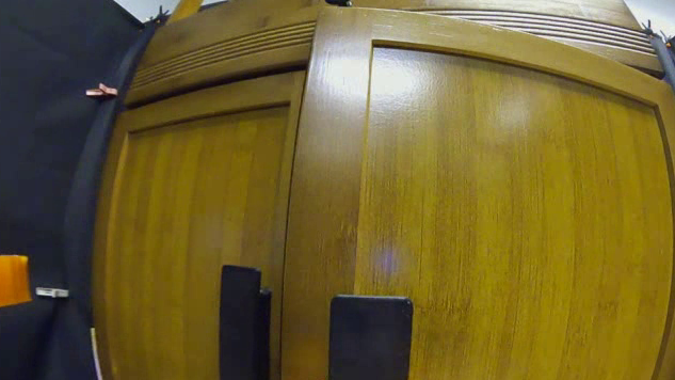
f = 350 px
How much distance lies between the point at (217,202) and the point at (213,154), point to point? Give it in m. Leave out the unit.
0.05
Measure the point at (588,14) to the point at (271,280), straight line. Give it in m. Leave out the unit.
0.38
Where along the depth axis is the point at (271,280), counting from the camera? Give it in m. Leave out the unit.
0.24
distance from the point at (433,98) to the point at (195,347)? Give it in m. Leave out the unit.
0.28
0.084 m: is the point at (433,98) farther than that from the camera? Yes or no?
yes
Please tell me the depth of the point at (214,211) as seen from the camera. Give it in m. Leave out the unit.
0.27
